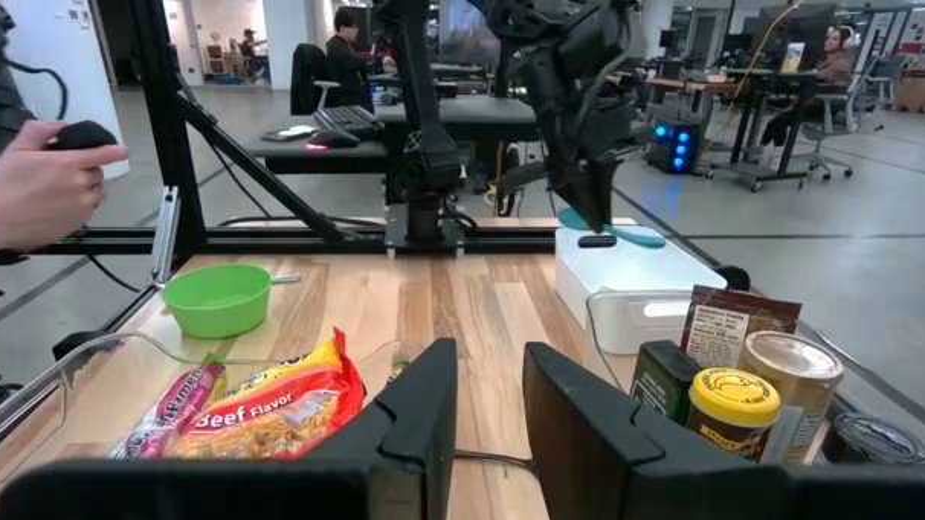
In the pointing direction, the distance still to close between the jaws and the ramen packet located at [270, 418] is 0.127 m.
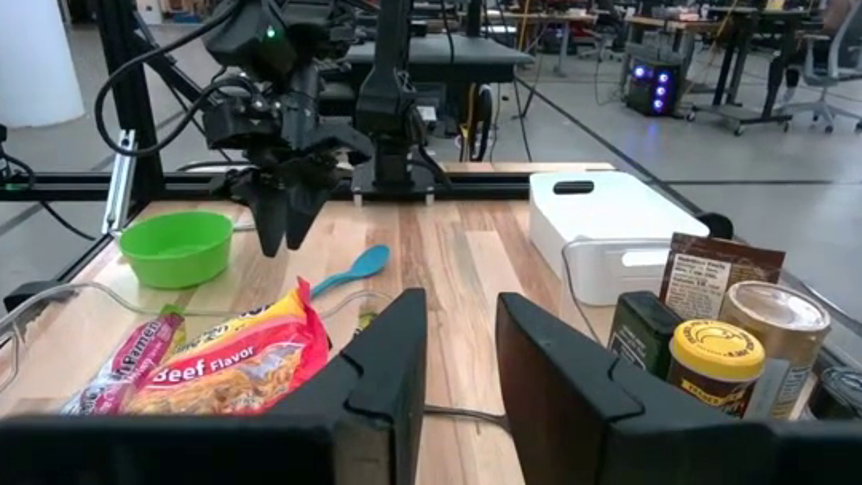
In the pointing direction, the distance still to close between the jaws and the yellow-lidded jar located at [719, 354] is 0.157 m.
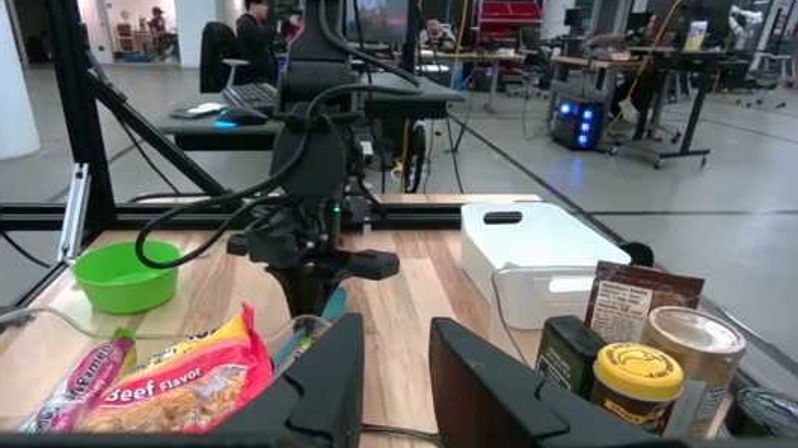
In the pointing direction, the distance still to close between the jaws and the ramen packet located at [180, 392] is 0.128 m.
